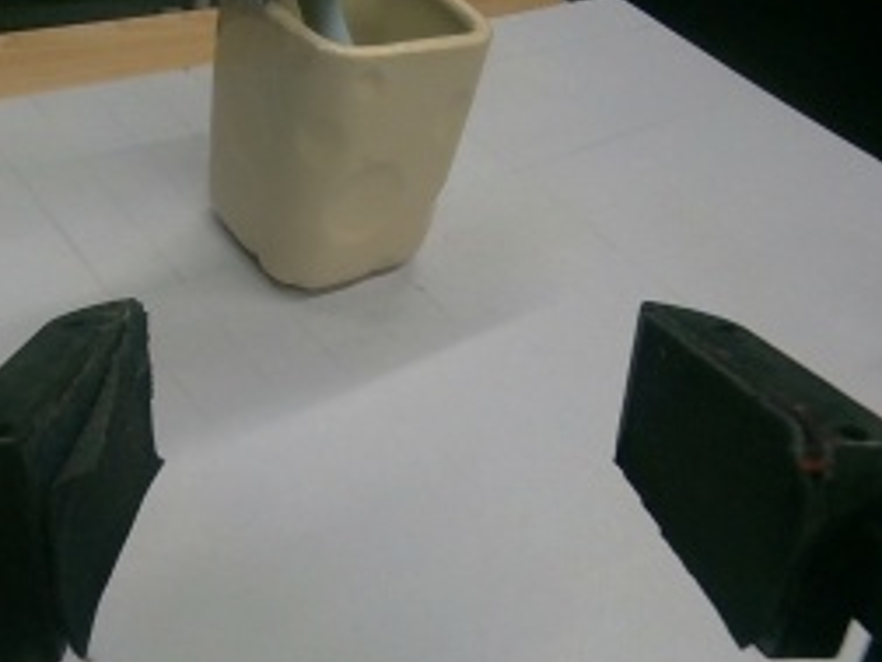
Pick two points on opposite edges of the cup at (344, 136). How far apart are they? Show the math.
Actual size ≈ 9.9 cm
Edges: (211, 136), (460, 136)
Size in pixels = 460 - 211 = 249 px
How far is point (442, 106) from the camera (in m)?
0.278
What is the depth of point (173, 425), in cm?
26.9
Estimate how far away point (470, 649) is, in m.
0.237
